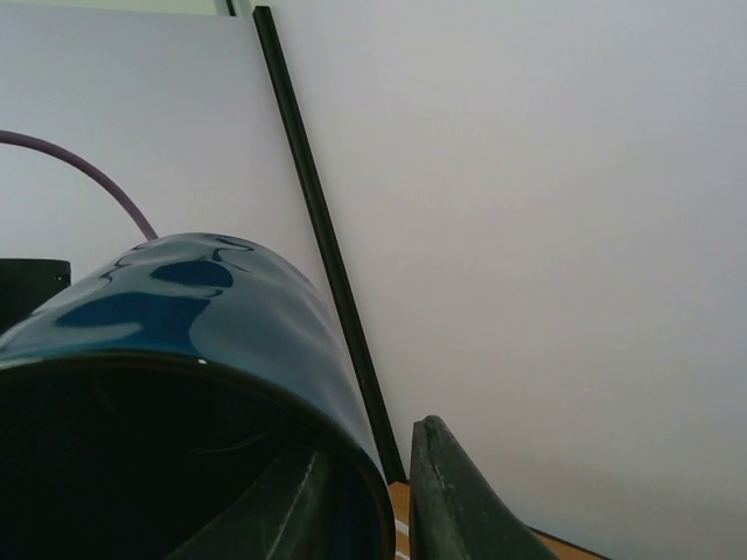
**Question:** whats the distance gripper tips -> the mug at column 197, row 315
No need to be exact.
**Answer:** Roughly 4 cm

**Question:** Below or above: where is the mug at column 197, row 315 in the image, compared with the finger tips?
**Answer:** Above

